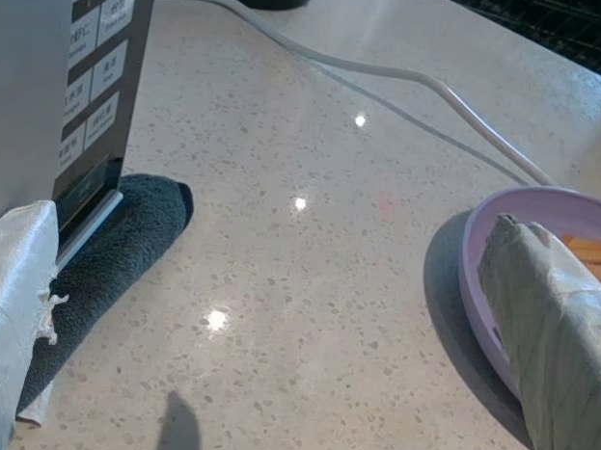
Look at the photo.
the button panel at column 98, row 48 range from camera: 19 cm
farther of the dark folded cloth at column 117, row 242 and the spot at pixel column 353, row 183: the spot at pixel column 353, row 183
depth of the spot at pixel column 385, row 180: 42 cm
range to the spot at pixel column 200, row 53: 45 cm
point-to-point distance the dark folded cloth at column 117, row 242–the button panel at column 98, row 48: 11 cm
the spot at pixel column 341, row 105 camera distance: 46 cm
